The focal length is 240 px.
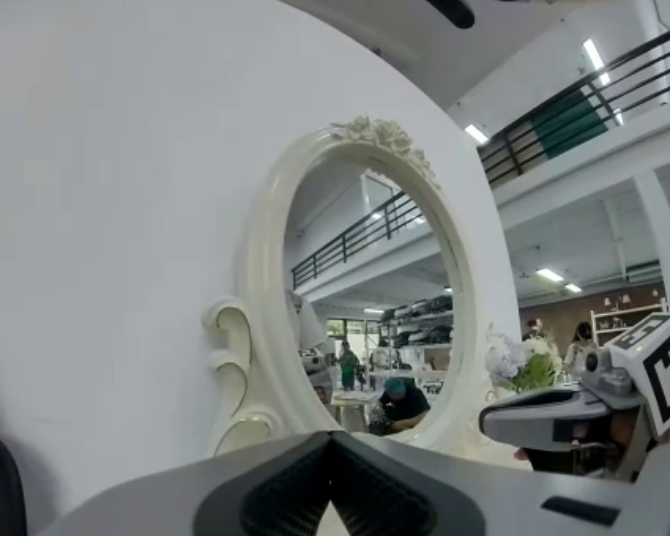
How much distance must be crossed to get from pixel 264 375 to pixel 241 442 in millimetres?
83

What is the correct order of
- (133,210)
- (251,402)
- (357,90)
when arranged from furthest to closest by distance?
1. (357,90)
2. (133,210)
3. (251,402)

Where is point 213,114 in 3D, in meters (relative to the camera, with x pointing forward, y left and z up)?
(0.425, 0.241, 0.324)

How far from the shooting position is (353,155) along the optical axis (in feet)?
1.582

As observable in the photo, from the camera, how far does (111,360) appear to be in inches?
9.24

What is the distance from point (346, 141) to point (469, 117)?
4.749 metres

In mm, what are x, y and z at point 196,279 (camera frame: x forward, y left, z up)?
(321, 205, -12)

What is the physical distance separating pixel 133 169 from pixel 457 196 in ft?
2.785

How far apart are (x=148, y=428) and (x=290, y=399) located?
215mm

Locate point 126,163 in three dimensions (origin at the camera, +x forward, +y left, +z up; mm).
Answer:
(325, 357, 200)

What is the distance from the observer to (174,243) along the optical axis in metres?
0.325

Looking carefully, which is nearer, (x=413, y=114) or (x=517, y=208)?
(x=413, y=114)

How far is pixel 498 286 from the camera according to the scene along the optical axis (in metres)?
0.712

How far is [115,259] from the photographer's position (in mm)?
281

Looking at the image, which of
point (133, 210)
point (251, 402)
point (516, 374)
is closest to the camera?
point (251, 402)

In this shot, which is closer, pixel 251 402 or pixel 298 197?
pixel 251 402

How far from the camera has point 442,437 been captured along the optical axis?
36.0cm

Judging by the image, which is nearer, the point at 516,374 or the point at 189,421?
the point at 189,421

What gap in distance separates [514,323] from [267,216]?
873mm

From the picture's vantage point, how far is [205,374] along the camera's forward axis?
282mm

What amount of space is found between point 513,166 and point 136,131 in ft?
11.941

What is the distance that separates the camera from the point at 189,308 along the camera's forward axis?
11.97 inches

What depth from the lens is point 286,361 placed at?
259 mm
